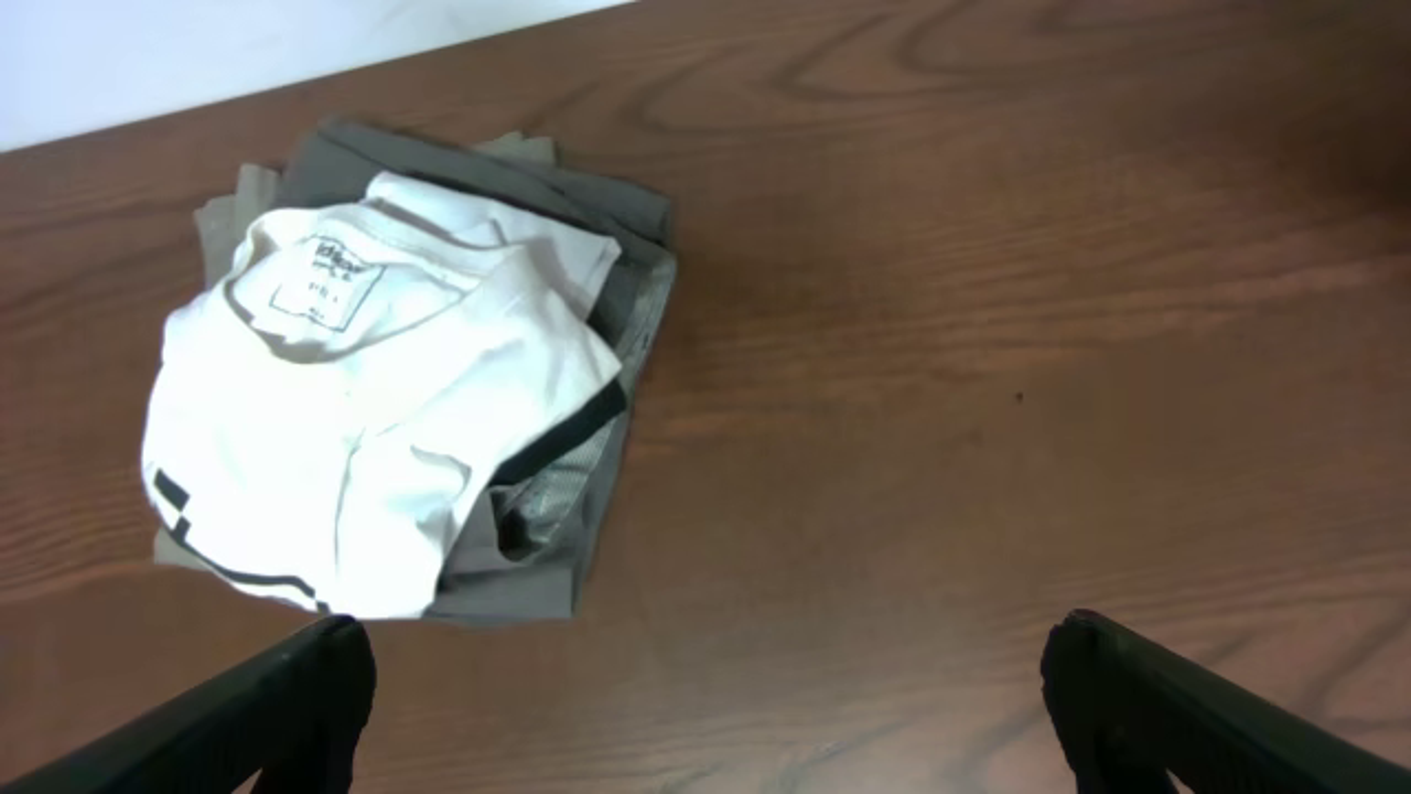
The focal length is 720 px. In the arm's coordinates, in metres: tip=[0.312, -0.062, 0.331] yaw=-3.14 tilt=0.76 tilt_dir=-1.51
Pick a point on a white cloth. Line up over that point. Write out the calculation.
White cloth: at (384, 353)
Going straight down, the gripper lands at: (740, 626)
Gap right in the picture: about -0.157 m
Gap up in the picture: about 0.116 m
Picture right, in the arm's axes = (cos(yaw), sin(yaw)) = (cos(-3.14), sin(-3.14)) = (-1.000, -0.002)
Picture up, in the arm's axes = (-sin(yaw), cos(yaw)) = (0.002, -1.000)
Move = gap right * picture right + gap up * picture up = -0.157 * (-1.000, -0.002) + 0.116 * (0.002, -1.000) = (0.157, -0.116) m
Goal = tip + move = (0.312, -0.062) + (0.157, -0.116) = (0.469, -0.178) m
Distance to move = sqrt(0.157^2 + (-0.116)^2) = 0.195 m
Already lined up (within 0.02 m)? 0.195 >= 0.02, so no
